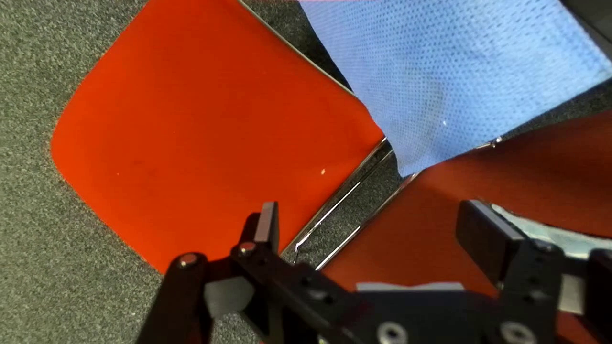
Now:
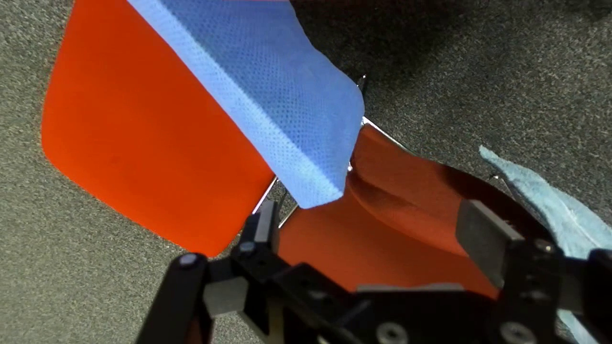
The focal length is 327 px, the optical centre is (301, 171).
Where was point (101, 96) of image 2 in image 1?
[145, 89]
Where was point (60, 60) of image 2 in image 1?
[113, 47]
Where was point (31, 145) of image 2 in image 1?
[15, 170]
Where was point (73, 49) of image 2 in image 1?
[132, 39]
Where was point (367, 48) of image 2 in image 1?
hidden
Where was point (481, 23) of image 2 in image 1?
hidden
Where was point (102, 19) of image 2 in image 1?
[174, 15]
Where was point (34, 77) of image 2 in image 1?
[50, 100]
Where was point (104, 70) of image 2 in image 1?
[158, 64]
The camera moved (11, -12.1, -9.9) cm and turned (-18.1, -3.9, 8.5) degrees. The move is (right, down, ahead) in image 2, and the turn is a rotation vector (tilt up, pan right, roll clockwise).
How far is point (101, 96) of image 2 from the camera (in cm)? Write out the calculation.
Match in image 1: (145, 89)
Lens distortion: small
Corrected for the turn = (145, 89) rotated by (18.1, 3.9, -8.5) degrees = (134, -3)
Parallax in y = -3 - 96 = -99 px
Pixels from centre = -3 - 171 = -174 px
Depth = (focal length * move down - pixels from centre * move ahead) / parallax = (327 * (-12.1) - (-174) * (-9.9)) / (-99) = (-3956.7 - 1722.6) / (-99) = -5679.3 / (-99) = 57.4 cm
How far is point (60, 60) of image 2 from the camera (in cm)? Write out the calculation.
Match in image 1: (113, 47)
Lens distortion: small
Corrected for the turn = (113, 47) rotated by (18.1, 3.9, -8.5) degrees = (85, -48)
Parallax in y = -48 - 60 = -108 px
Pixels from centre = -48 - 171 = -219 px
Depth = (focal length * move down - pixels from centre * move ahead) / parallax = (327 * (-12.1) - (-219) * (-9.9)) / (-108) = (-3956.7 - 2168.1) / (-108) = -6124.8 / (-108) = 56.7 cm
